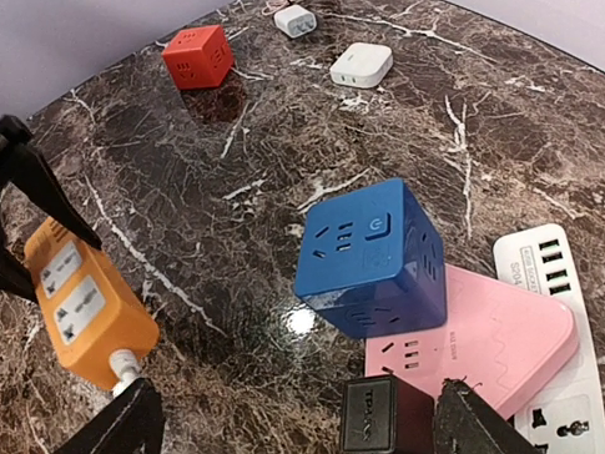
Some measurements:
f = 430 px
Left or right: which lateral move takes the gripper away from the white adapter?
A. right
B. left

B. left

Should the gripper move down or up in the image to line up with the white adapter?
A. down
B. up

B. up

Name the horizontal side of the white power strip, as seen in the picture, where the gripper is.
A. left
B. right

A. left

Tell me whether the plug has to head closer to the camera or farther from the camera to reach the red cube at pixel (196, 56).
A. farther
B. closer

A. farther

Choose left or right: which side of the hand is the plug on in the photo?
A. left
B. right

B. right

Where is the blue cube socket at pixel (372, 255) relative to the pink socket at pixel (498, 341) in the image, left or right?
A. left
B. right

A. left

